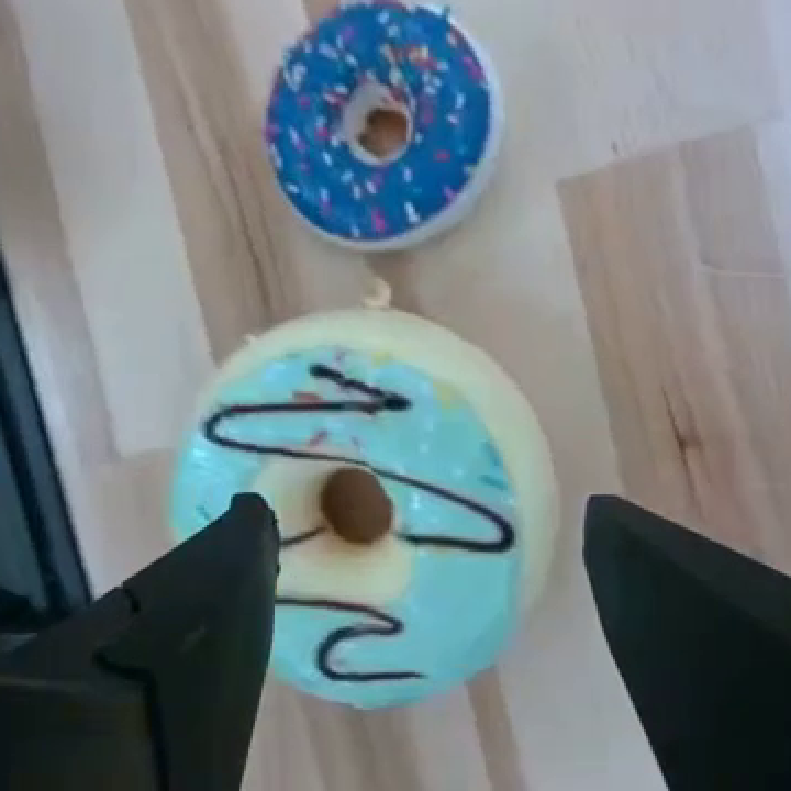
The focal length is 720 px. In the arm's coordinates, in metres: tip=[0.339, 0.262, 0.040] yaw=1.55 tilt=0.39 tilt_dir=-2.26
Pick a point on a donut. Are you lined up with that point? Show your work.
Donut: pixel (385, 121)
Where the gripper would land: (464, 489)
Offset right in the image ≈ -0.019 m
Offset up in the image ≈ 0.069 m
Image right, in the arm's axes = (cos(yaw), sin(yaw)) = (cos(1.55), sin(1.55)) = (0.021, 1.000)
Image up, in the arm's axes = (-sin(yaw), cos(yaw)) = (-1.000, 0.021)
Move = offset right × image right + offset up × image up = -0.019 × (0.021, 1.000) + 0.069 × (-1.000, 0.021) = (-0.069, -0.018) m
Target = tip + move = (0.339, 0.262) + (-0.069, -0.018) = (0.270, 0.244) m
Length of the move = √((-0.069)² + (-0.018)²) = 0.071 m
Lined up (within 0.02 m)? 0.071 ≥ 0.02, so no
